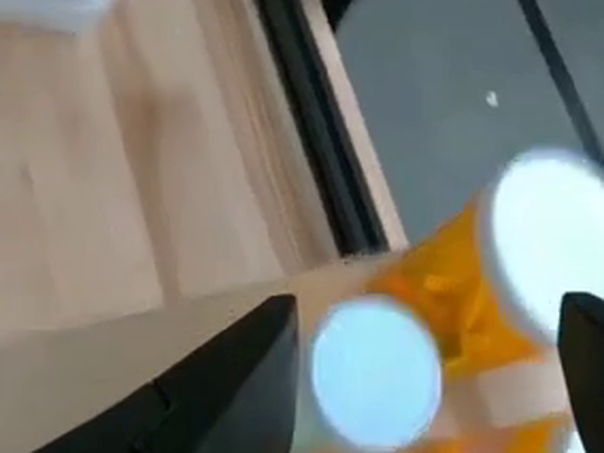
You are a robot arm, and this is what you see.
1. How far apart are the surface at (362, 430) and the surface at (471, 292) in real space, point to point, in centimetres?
4.5 cm.
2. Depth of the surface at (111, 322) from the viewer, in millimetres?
171 mm.
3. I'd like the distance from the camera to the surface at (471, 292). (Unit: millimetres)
149 mm.
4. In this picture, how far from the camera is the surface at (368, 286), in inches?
7.8 in.
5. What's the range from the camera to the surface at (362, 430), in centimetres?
11.9 cm.
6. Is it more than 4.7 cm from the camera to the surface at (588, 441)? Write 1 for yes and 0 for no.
1
